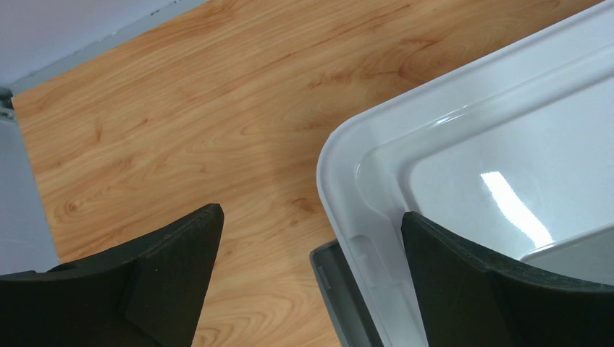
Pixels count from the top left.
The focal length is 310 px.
measured fingertip distance to the lid at pixel (482, 152): 9.1 cm
